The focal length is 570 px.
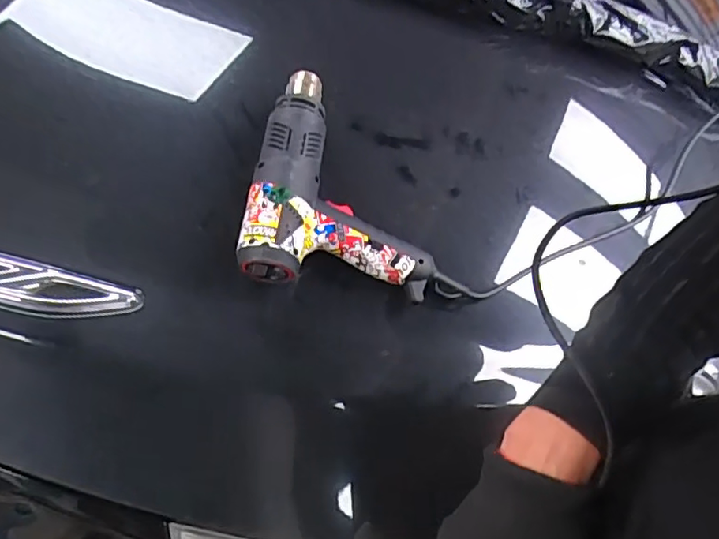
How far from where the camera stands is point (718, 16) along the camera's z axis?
5.862ft

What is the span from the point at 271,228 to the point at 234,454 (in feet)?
0.672

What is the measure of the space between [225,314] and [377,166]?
0.215m

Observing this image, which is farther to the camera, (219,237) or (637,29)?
(637,29)

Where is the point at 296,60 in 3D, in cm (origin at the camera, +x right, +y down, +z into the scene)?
(-7.5, -24.6, 67.4)

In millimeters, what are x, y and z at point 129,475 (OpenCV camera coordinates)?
(-203, 181, 490)

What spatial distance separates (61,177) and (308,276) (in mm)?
264

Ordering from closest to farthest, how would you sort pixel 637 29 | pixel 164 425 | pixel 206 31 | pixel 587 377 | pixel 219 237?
1. pixel 587 377
2. pixel 164 425
3. pixel 219 237
4. pixel 637 29
5. pixel 206 31

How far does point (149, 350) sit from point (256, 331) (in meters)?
0.097

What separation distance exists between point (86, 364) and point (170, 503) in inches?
5.65

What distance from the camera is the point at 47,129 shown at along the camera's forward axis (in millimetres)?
556

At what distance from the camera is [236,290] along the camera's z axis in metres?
0.538

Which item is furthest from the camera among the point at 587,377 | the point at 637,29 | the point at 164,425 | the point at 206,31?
the point at 206,31

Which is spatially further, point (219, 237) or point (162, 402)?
point (219, 237)

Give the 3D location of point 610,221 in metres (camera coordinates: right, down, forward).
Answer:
(0.477, -0.091, 1.109)

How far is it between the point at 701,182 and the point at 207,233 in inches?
25.18

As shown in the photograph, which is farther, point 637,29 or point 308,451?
point 637,29

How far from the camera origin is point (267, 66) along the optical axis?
24.98 inches

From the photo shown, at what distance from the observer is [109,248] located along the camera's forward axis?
52.7cm

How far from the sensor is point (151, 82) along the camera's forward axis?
4.988 feet

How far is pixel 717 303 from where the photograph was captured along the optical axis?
1.166ft

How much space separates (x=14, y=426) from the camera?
485mm

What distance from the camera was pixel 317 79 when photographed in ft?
1.806
